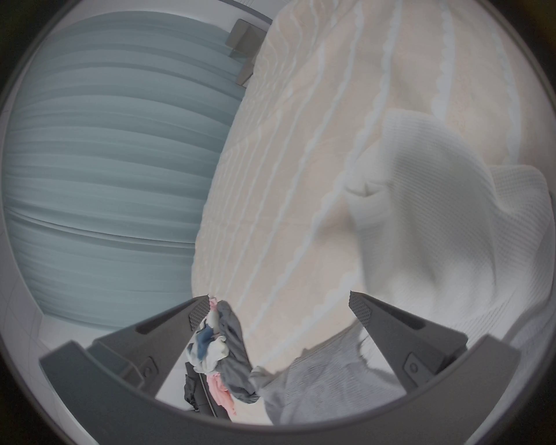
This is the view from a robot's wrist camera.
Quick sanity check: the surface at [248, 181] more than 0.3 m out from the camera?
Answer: Yep.
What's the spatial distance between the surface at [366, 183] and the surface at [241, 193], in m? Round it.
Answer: 0.36 m.
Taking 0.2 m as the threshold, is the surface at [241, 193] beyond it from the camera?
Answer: Yep.
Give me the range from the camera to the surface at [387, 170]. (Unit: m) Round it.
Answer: 0.12 m.
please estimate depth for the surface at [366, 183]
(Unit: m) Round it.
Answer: 0.14 m.
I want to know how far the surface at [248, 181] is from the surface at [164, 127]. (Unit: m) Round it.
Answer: 0.93 m.
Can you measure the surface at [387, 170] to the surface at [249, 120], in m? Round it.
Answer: 0.52 m.
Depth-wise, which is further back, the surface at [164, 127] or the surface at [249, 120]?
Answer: The surface at [164, 127].
